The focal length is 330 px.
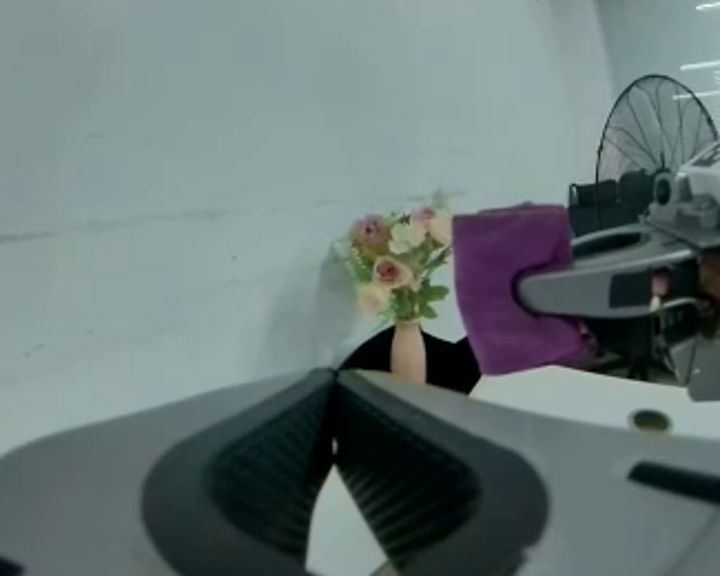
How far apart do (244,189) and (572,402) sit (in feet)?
1.923

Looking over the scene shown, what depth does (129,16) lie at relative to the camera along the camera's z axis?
27.2cm

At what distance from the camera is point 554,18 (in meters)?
1.639

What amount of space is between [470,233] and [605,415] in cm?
43.8

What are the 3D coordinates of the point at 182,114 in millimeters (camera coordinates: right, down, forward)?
(-229, -215, 354)

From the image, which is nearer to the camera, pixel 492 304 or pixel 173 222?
pixel 492 304

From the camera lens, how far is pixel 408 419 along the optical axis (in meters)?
0.087

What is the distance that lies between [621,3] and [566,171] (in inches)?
52.84

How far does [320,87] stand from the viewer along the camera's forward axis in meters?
0.491

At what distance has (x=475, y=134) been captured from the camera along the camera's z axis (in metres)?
0.881

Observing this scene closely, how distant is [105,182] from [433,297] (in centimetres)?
43.4

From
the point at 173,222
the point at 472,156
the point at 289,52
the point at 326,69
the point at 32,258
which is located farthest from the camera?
the point at 472,156

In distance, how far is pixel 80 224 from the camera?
0.306m

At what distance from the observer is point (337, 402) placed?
11.2 cm

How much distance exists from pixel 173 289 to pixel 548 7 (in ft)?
8.462

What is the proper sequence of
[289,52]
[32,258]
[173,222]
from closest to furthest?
[32,258] → [173,222] → [289,52]

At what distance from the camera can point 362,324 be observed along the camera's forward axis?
659mm

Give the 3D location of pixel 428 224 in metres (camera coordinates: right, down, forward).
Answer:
(0.082, -0.073, 0.389)

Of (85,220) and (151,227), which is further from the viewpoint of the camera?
(151,227)

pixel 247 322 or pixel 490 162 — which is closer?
pixel 247 322

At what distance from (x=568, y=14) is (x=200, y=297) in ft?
9.166

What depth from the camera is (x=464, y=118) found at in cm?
83.0

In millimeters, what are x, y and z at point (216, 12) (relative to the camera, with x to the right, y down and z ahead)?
(-206, -381, 343)
